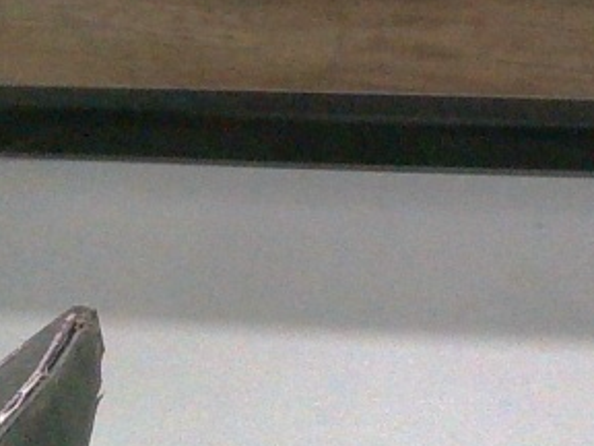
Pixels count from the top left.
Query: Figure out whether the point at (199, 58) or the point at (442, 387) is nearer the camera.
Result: Of the two, the point at (442, 387) and the point at (199, 58), the one nearest the camera is the point at (442, 387).
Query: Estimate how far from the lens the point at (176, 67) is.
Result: The camera is separated from the point at (176, 67) by 1004 mm.
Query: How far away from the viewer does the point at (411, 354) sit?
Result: From where the picture was taken, the point at (411, 354) is about 812 mm away.
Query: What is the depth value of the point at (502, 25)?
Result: The camera sees the point at (502, 25) at a depth of 909 mm.
